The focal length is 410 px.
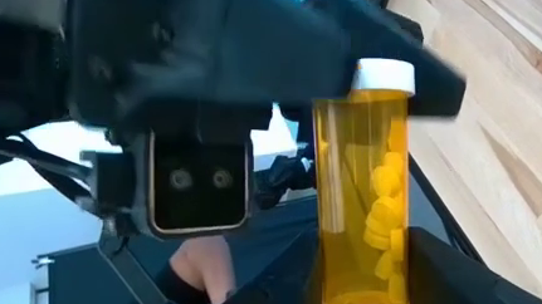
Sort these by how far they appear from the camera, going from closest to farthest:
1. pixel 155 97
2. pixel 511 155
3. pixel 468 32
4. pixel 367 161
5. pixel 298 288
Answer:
pixel 298 288
pixel 367 161
pixel 155 97
pixel 511 155
pixel 468 32

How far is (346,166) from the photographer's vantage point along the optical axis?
9.3cm

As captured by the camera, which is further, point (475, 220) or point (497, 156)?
point (475, 220)

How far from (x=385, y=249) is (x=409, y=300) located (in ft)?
0.047

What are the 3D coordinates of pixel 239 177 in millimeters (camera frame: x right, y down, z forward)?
(-11, 10, 156)

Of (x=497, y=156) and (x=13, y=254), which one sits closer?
(x=497, y=156)

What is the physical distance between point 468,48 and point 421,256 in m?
0.422

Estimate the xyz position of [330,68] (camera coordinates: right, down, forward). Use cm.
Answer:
(1.3, -1.8, 8.8)

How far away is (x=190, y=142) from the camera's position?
0.146 metres

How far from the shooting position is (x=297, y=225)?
273.3cm

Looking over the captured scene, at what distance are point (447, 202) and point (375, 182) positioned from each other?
0.460 meters

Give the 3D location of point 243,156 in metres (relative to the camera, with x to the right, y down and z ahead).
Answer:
(-0.010, 0.002, 0.155)

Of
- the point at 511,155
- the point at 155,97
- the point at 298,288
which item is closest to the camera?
the point at 298,288

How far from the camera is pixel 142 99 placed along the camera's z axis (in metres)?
0.128

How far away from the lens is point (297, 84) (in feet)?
0.307

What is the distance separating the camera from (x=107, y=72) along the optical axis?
124mm

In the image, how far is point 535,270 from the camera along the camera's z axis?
0.381 metres

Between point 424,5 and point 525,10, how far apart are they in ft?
0.492

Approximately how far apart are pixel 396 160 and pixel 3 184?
2387mm

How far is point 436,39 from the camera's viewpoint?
48.1 centimetres

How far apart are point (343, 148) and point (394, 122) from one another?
1.3 cm

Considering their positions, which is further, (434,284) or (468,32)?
(468,32)

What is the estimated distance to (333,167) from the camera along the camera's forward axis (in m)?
0.094
